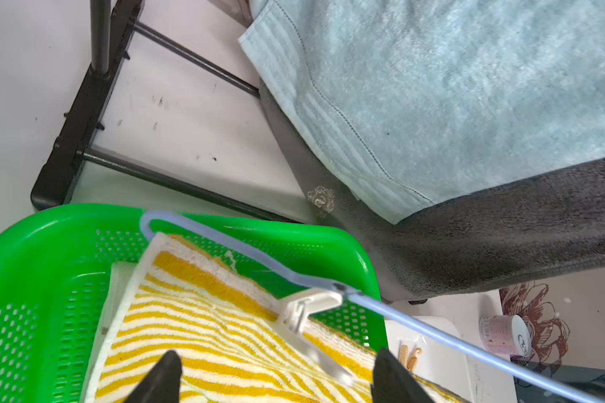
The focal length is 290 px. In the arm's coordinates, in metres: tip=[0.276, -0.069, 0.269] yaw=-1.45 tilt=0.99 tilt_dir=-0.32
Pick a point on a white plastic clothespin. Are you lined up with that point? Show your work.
White plastic clothespin: pixel (304, 308)
Where the gripper would land if it went straight down: (164, 341)
Gap right in the picture ≈ 0.039 m
Gap up in the picture ≈ 0.018 m
Picture right, in the arm's axes = (cos(yaw), sin(yaw)) = (cos(-1.45), sin(-1.45)) = (0.121, -0.993)
Picture up, in the arm's axes = (-sin(yaw), cos(yaw)) = (0.993, 0.121)
Move = gap right · picture right + gap up · picture up = 0.039 · (0.121, -0.993) + 0.018 · (0.993, 0.121) = (0.023, -0.037) m
Target = tip + move = (0.276, -0.069) + (0.023, -0.037) = (0.299, -0.106) m
Distance to move = √(0.023² + (-0.037)²) = 0.044 m
Lined up (within 0.02 m)? 0.044 ≥ 0.02, so no
